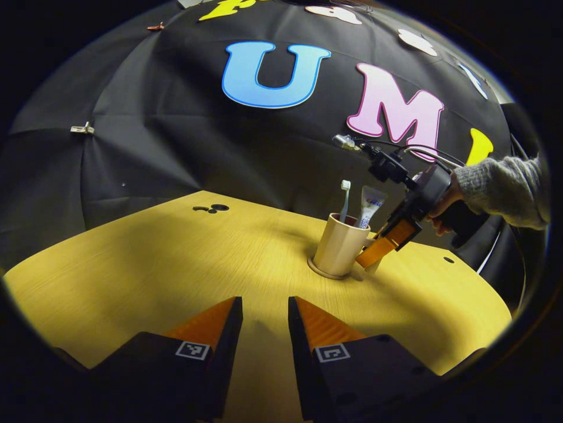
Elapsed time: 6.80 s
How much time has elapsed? The elapsed time is 6.80 s.
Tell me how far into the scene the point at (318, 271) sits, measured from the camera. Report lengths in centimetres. 31.5cm.
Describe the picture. A fisheye view shows a gripper's two fingers over a wooden table, with a cup holding a toothbrush and a tube, a hand holding another gripper beside it, and colourful letters on a black cloth behind.
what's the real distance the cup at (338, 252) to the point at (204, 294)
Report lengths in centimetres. 22.1cm.
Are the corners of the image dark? Yes, the corners are black around a rounded fisheye view.
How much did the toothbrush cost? I can't tell its price from the photo.
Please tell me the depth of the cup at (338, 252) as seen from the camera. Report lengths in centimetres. 30.3cm.
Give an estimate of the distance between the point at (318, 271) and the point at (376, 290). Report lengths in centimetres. 12.0cm.
